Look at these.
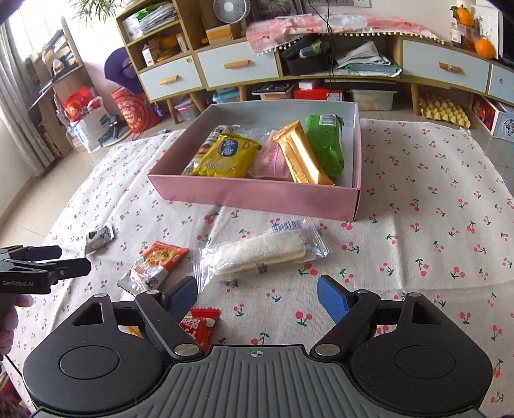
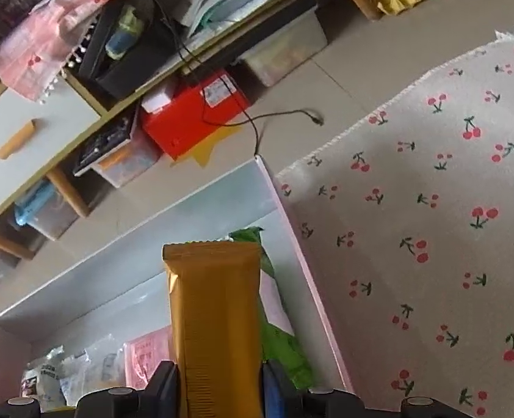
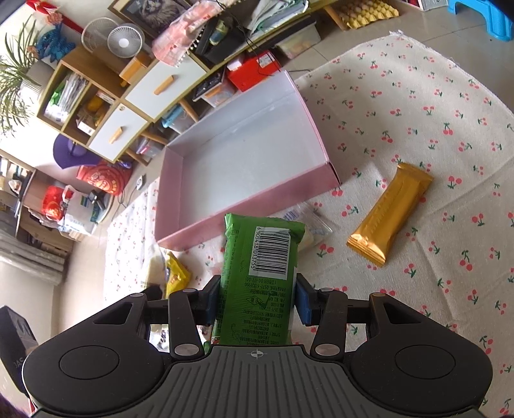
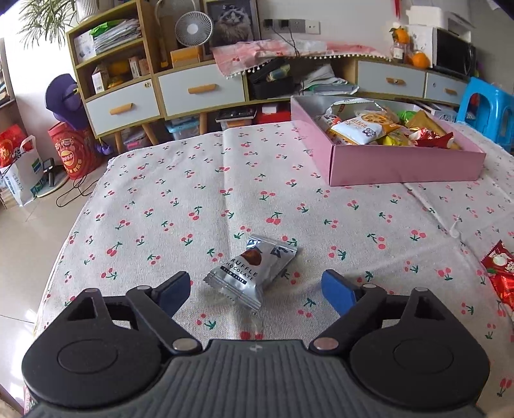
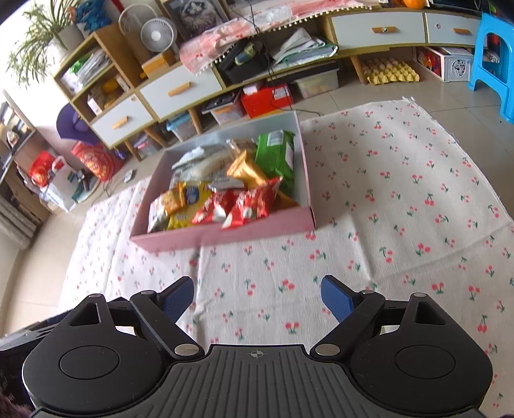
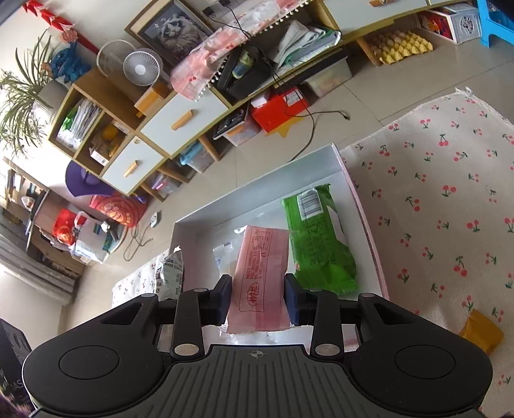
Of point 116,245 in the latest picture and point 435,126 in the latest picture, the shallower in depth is point 435,126 in the latest picture.
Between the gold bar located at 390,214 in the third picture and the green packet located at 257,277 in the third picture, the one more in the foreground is the green packet.
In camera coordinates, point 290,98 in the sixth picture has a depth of 86.5cm.
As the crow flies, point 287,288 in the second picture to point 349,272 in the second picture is 3.8cm.
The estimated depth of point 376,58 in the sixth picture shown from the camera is 74.3cm.
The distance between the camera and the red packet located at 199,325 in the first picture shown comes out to 17.2cm.
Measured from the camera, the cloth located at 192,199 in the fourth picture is 23.3cm away.
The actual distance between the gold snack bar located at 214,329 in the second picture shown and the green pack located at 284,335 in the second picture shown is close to 8.4cm.
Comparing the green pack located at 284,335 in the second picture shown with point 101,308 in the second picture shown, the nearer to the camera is the green pack located at 284,335 in the second picture shown.
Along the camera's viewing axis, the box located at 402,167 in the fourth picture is 21.2cm out.
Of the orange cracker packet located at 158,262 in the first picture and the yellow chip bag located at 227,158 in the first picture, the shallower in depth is the orange cracker packet.
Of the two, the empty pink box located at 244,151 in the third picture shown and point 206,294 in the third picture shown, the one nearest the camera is point 206,294 in the third picture shown.
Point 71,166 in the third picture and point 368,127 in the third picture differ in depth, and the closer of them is point 368,127 in the third picture.
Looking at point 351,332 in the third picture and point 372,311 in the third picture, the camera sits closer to point 372,311 in the third picture.
